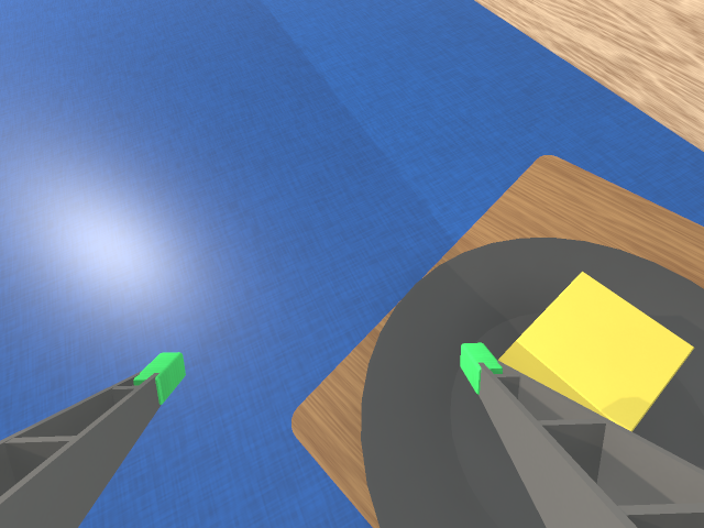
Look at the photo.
Input: Of the block at pixel (x=600, y=352) and the plate at pixel (x=439, y=413), which is a longer way from the camera? Answer in a sentence.
Output: Between the block at pixel (x=600, y=352) and the plate at pixel (x=439, y=413), the greater distance from the camera belongs to the plate.
Input: I'm trying to figure out if point (x=689, y=202) or point (x=206, y=422) is closer to the camera. Which? Answer in a sentence.
Output: Depth-wise, of point (x=689, y=202) and point (x=206, y=422), the nearer is point (x=206, y=422).
Input: Tell me how far into the scene point (x=356, y=175) sits, measured from the camera. (in inches) A rough figure will do. Answer in a sentence.
Output: In this image, the depth of point (x=356, y=175) is roughly 12 inches.
Input: Between the plate at pixel (x=439, y=413) and the block at pixel (x=600, y=352), how far is it? (in inches) A rough figure will do. Answer in a sentence.
Output: The distance of the block at pixel (x=600, y=352) from the plate at pixel (x=439, y=413) is about 3 inches.
Input: How far off is point (x=395, y=227) from whoever took this picture? (in inches) A rough figure will do. Answer in a sentence.
Output: The camera is separated from point (x=395, y=227) by 11 inches.
Input: So how far is point (x=689, y=202) from point (x=322, y=367)? (in inches) A rough figure will do. Answer in a sentence.
Output: Point (x=689, y=202) and point (x=322, y=367) sit about 11 inches from each other.
Input: Which is closer: point (x=30, y=163), point (x=322, y=367)? Answer in a sentence.
Output: The nearer to the camera, of point (x=30, y=163) and point (x=322, y=367), is point (x=322, y=367).
Input: If you measured straight from point (x=206, y=422) to point (x=277, y=64) with a ruler, what would you get? (in inches) A rough figure will do. Answer in a sentence.
Output: From point (x=206, y=422) to point (x=277, y=64) it is 14 inches.
